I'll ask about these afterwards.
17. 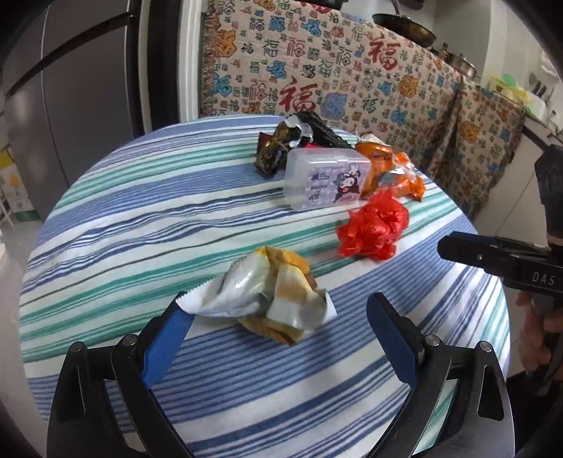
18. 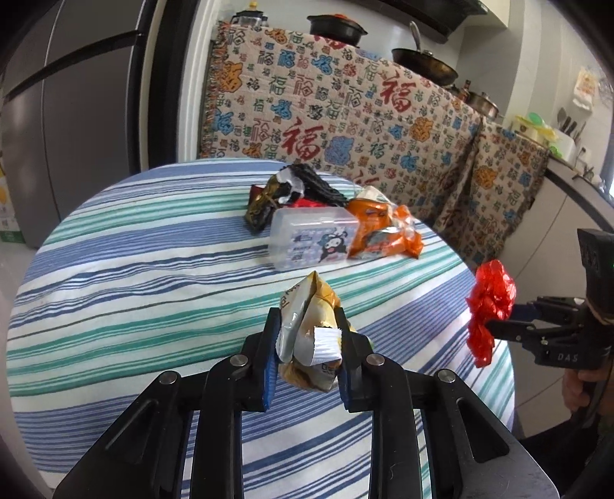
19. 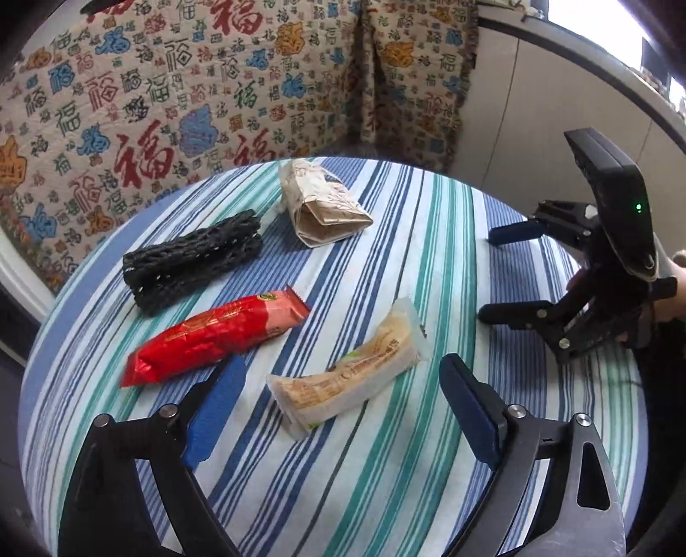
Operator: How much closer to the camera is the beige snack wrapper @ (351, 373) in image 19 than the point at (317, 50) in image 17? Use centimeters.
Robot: 32.5 cm
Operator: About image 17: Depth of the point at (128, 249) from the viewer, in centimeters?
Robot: 16.0 cm
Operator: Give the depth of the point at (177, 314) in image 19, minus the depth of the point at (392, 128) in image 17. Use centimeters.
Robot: -49.1 cm
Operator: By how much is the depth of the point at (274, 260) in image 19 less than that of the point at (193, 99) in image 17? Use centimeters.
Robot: 29.5 cm
